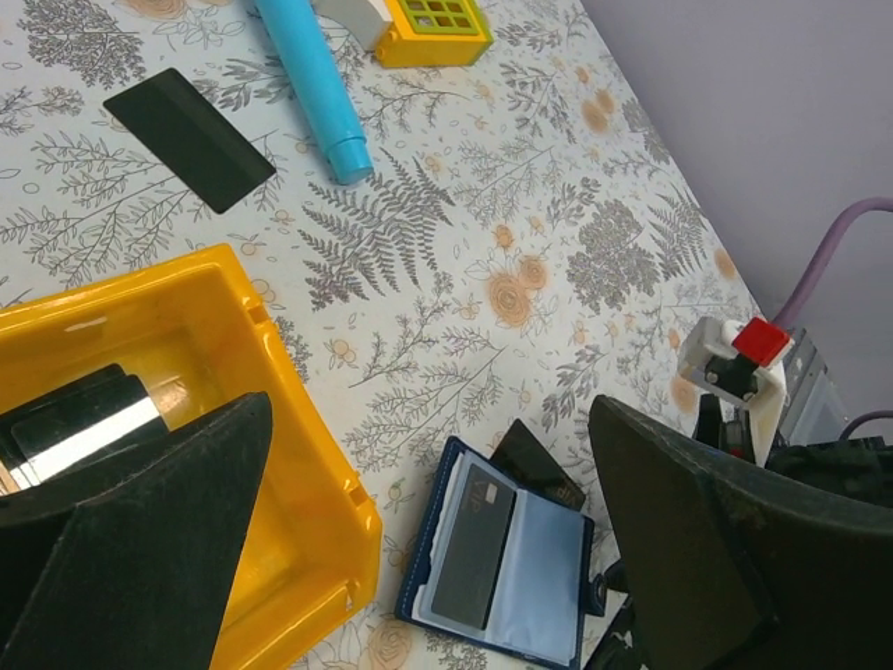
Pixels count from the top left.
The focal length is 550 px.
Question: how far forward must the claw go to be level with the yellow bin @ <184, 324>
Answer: Around 10.0 cm forward.

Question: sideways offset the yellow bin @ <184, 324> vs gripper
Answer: That's 12.6 cm to the left.

